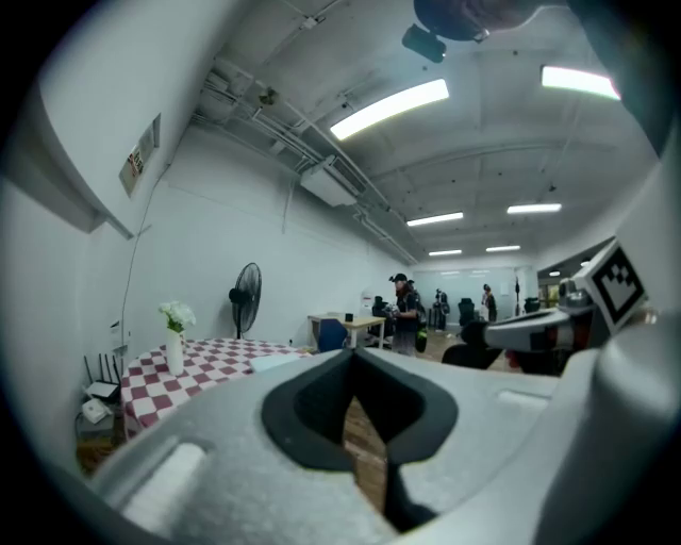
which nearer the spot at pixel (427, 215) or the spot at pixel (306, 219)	spot at pixel (306, 219)
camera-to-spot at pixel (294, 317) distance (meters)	2.33
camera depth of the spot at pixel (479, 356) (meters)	0.61
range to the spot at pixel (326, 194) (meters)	2.54
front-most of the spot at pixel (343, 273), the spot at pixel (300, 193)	spot at pixel (300, 193)
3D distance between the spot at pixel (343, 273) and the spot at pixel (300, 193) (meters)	1.73
